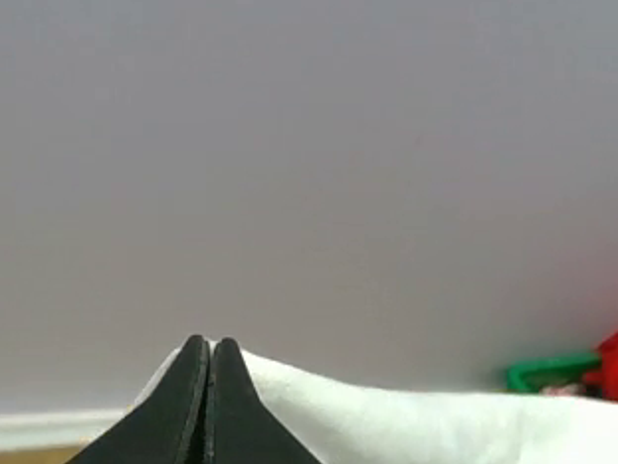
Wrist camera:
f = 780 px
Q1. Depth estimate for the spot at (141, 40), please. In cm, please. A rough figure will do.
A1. 48 cm

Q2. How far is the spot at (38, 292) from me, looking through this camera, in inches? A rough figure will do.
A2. 23 in

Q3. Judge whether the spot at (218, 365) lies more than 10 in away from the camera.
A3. no

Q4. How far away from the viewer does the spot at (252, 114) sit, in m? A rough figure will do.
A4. 0.55 m

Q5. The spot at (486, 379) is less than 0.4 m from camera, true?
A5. no

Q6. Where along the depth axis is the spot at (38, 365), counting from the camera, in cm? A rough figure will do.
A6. 65 cm

